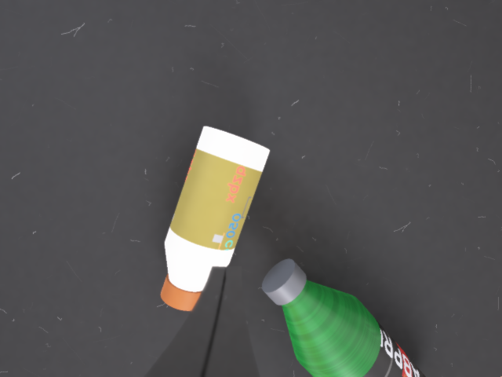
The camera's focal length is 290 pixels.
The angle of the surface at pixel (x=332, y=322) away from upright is 58 degrees.
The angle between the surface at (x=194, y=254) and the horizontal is 7 degrees.
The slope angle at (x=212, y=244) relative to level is 14 degrees.
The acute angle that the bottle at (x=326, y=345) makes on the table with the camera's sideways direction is 49 degrees.
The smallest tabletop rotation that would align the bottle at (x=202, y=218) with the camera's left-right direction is 70 degrees.
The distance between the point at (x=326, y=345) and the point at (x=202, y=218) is 11.6 centimetres.
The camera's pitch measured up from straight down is 11 degrees.
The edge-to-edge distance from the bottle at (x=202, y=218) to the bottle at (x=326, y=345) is 3.0 centimetres.
